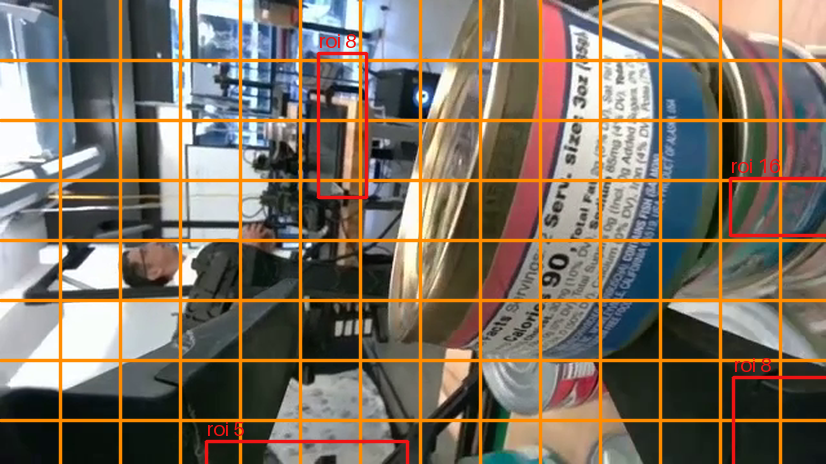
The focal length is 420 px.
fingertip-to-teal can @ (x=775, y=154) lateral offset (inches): right 3
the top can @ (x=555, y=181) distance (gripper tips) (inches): 2
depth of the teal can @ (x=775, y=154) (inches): 4
